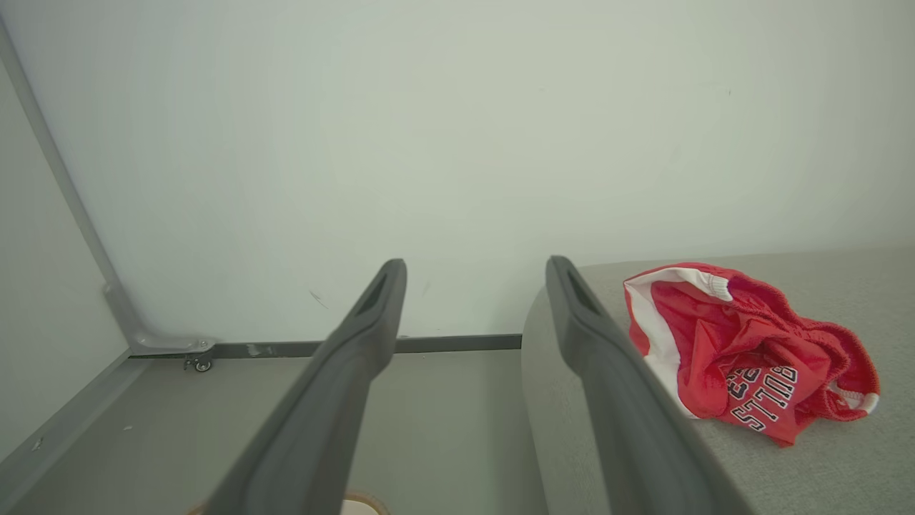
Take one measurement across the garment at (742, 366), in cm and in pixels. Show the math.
Physical size ≈ 12.5 cm
Opposite edges: (726, 421), (768, 284)
Size in pixels = √((768 - 726)² + (421 - 284)²) = 143 px
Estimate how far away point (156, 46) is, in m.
0.61
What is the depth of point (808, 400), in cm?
27.5
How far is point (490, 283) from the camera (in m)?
0.83
